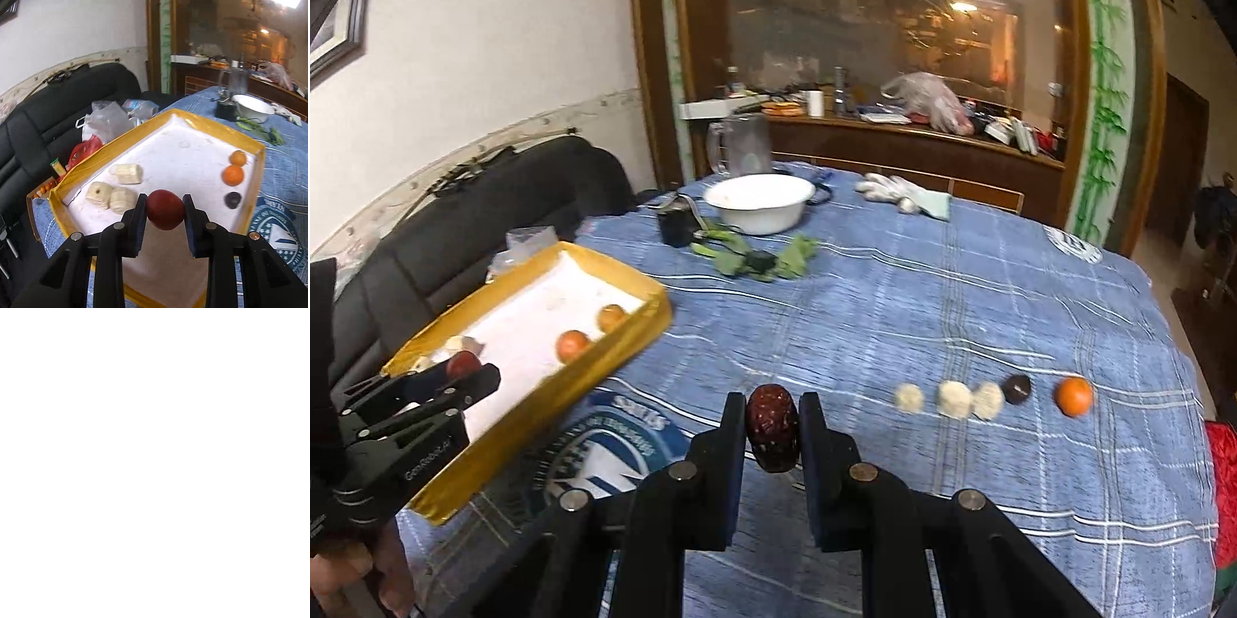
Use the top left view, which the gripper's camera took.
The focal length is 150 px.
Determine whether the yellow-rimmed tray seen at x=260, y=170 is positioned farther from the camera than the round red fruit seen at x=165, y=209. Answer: Yes
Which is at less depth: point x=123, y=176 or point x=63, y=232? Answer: It looks like point x=63, y=232 is nearer.
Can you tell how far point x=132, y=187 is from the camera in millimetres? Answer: Maybe 220 millimetres.
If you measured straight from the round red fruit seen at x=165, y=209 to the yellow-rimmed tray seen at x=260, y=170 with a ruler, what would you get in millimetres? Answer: Approximately 193 millimetres.
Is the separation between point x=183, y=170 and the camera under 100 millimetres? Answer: No
